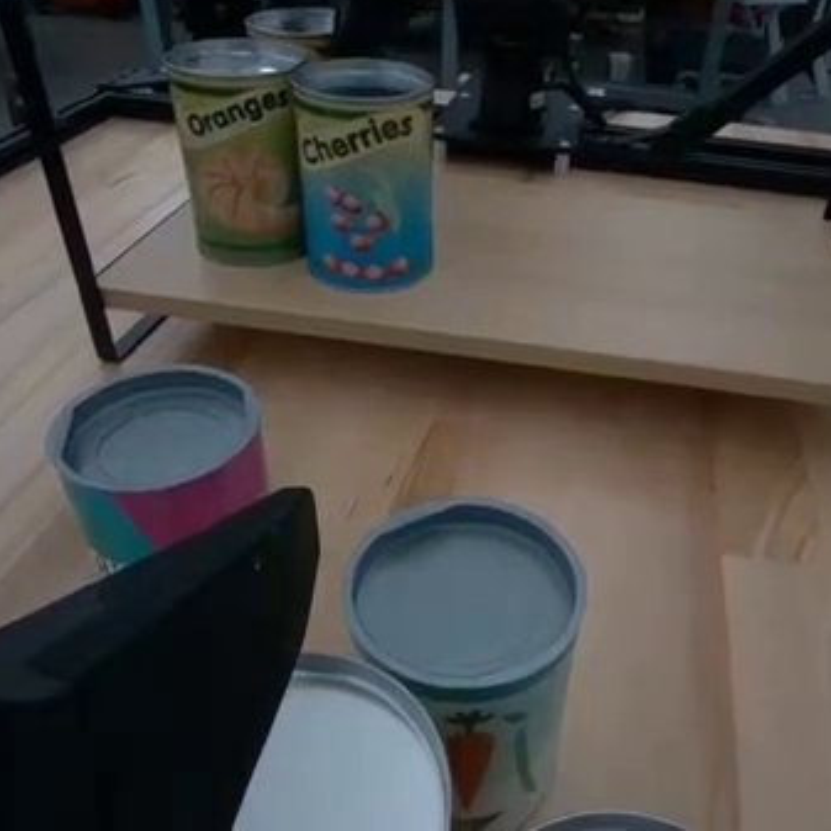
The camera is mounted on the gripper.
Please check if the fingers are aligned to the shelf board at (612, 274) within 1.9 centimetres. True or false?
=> false
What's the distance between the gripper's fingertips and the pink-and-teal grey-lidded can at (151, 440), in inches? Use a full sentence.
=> The straight-line distance between the gripper tips and the pink-and-teal grey-lidded can at (151, 440) is 8.0 inches.
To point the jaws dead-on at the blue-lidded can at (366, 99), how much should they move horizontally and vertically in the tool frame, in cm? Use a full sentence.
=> To center the blue-lidded can at (366, 99) on the tool axis, the gripper moves 8.6 centimetres to the left and 5.8 centimetres up.
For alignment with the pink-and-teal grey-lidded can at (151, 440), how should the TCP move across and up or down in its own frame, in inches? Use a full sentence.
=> The alignment correction needed for the pink-and-teal grey-lidded can at (151, 440) in the gripper's own frame is 5.3 inches to the left and 1.9 inches down.
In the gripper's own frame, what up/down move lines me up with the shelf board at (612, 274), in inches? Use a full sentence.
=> The up/down move of the end effector in its own frame that lines it up with the shelf board at (612, 274) is 1.3 inches down.
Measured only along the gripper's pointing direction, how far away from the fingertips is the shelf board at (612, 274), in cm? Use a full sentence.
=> The shelf board at (612, 274) lies ahead of the gripper tips, along the gripper axis, by 34.2 centimetres.
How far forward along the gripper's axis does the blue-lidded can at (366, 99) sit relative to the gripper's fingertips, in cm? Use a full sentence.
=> The along-axis distance from the fingertips to the blue-lidded can at (366, 99) works out to 28.4 centimetres.
